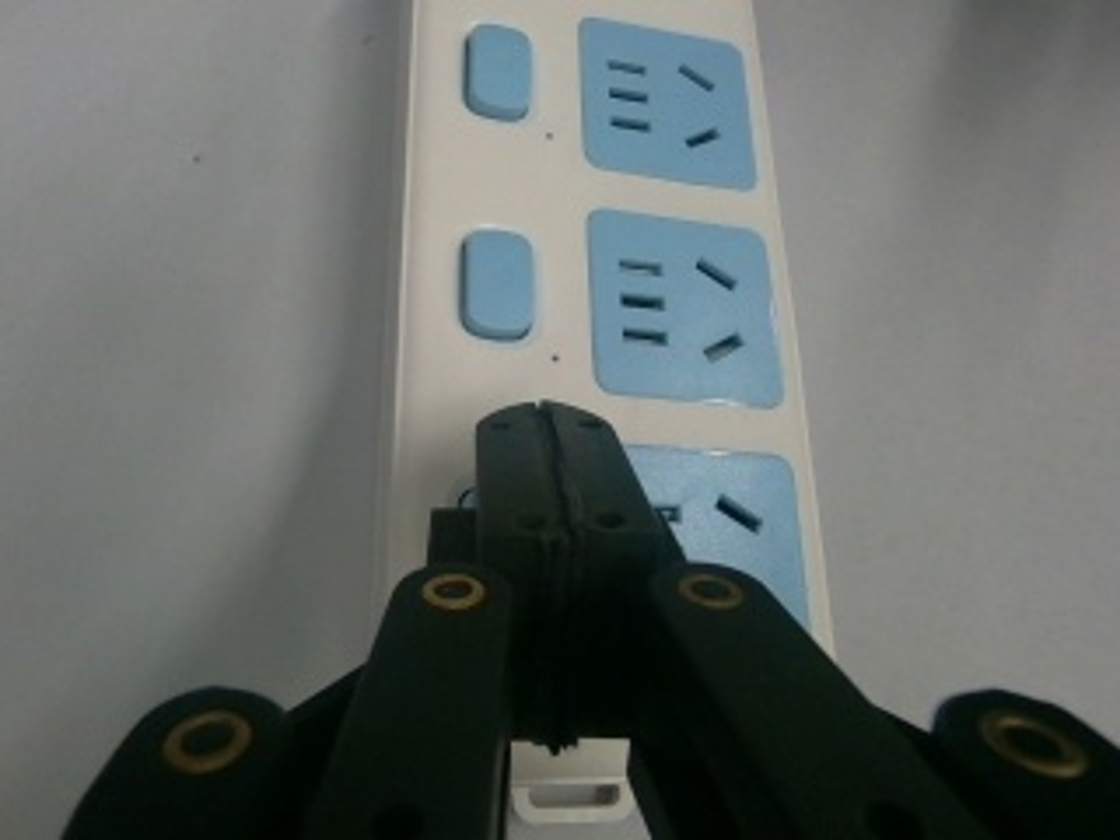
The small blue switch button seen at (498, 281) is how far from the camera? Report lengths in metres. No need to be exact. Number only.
0.12

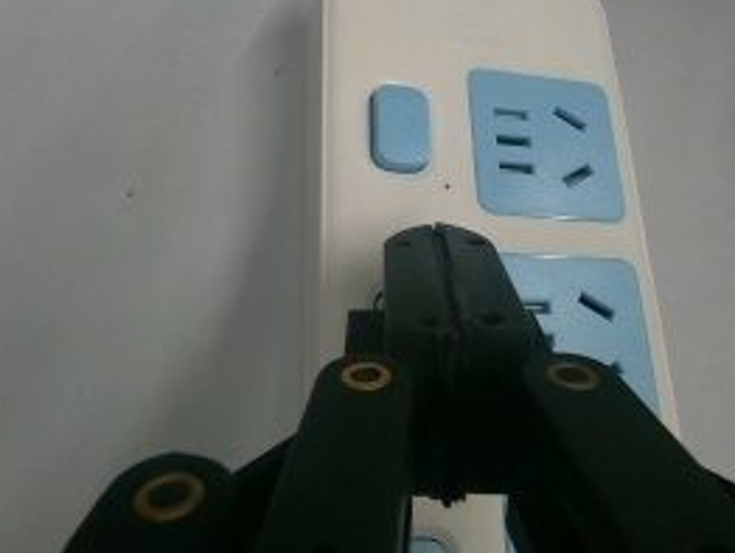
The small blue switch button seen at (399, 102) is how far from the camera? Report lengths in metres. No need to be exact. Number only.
0.12

